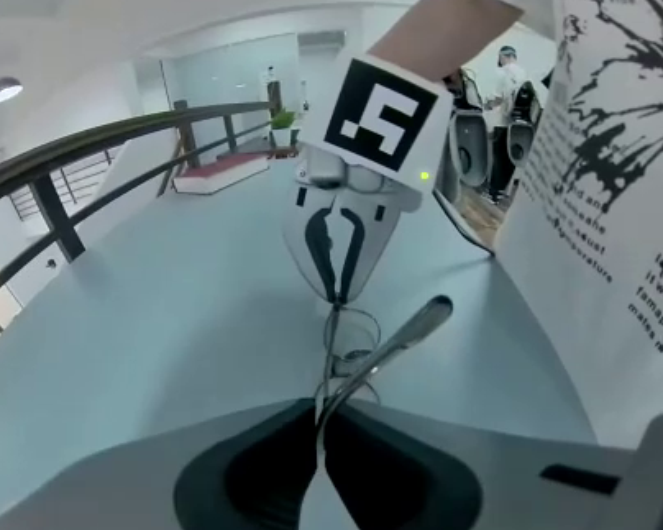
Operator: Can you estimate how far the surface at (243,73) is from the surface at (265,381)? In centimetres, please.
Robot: approximately 563.4 centimetres
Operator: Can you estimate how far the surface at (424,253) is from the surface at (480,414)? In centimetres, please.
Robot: approximately 22.3 centimetres
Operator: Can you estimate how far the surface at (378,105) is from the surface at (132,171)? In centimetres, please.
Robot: approximately 349.8 centimetres
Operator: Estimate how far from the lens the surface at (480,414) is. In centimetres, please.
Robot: approximately 15.2 centimetres
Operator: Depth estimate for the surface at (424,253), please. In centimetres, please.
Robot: approximately 33.5 centimetres
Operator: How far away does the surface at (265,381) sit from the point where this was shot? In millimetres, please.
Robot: approximately 188 millimetres
